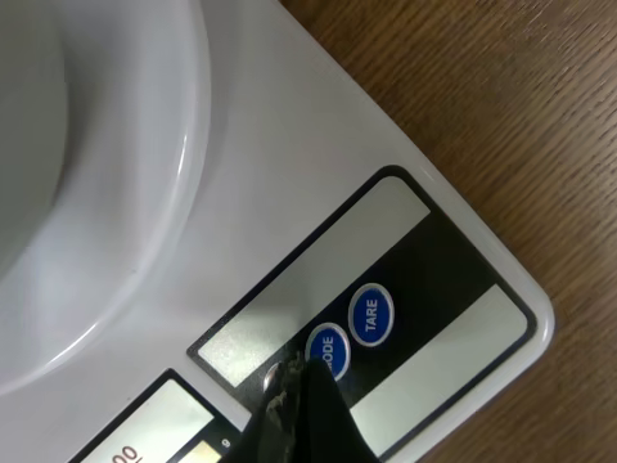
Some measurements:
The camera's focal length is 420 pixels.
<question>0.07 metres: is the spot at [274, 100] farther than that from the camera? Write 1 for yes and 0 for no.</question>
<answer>1</answer>
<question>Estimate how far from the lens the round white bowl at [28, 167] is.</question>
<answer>Around 0.084 metres</answer>
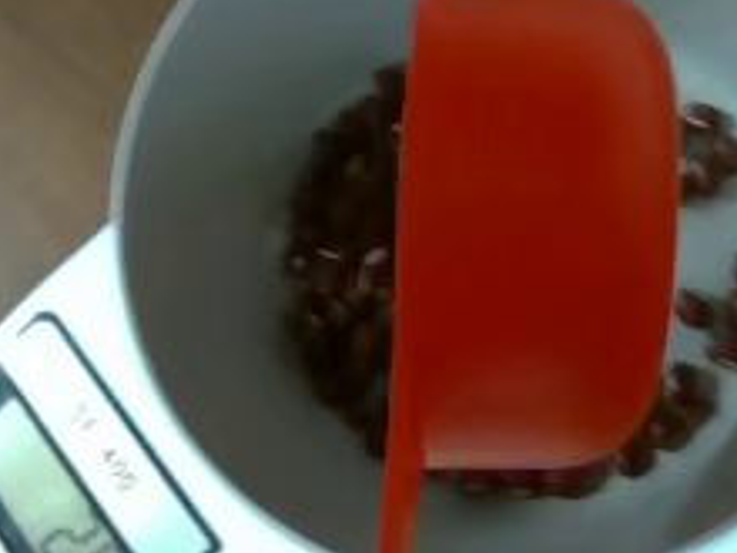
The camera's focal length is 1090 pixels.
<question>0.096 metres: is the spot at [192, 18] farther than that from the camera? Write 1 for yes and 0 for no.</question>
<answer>1</answer>
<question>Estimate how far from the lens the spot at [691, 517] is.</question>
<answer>Around 0.156 metres</answer>
